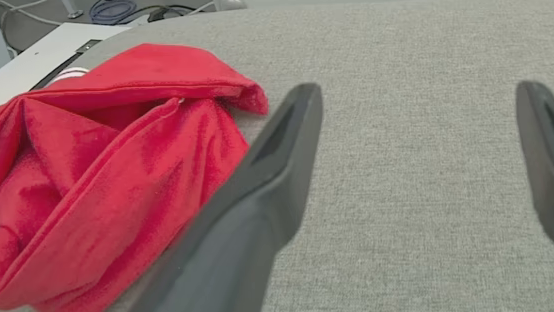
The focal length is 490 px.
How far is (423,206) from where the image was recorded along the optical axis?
0.259m

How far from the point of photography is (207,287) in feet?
0.238

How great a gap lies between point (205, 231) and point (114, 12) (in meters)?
1.376

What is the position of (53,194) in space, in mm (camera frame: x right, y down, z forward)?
(-103, 16, 266)

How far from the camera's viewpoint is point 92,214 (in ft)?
0.791

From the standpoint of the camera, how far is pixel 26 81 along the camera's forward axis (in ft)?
2.789

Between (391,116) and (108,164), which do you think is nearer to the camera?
(108,164)

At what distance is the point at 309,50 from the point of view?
1.286 feet

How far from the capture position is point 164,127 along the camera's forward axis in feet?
0.919

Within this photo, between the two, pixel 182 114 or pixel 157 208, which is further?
pixel 182 114

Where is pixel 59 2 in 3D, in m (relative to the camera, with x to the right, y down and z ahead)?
(-0.597, -0.432, 1.463)

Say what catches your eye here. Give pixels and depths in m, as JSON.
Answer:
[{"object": "garment", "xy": [90, 181], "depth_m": 0.244}]

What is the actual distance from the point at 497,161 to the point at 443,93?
0.069 meters

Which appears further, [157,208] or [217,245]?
[157,208]

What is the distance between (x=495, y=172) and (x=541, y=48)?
0.130 meters

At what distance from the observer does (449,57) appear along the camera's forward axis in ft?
1.112

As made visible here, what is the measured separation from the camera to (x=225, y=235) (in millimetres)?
78

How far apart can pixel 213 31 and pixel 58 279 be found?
0.916 ft
